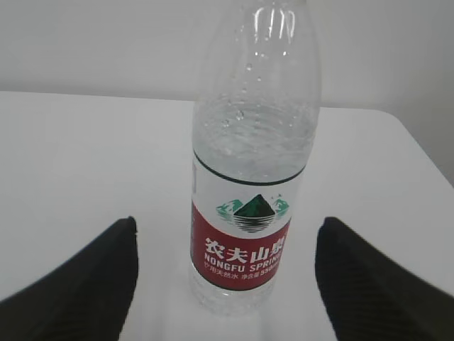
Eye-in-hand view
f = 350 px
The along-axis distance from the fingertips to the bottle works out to 51 mm.
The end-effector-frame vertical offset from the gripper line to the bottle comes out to 29 mm up.
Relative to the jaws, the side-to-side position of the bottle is 16 mm right.
